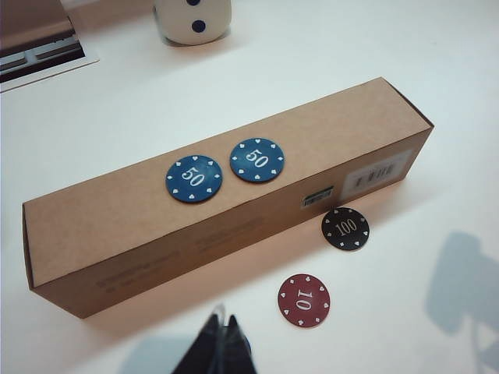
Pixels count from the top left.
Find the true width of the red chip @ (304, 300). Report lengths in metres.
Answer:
Approx. 0.039 m
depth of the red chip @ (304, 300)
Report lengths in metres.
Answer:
Approx. 0.263 m
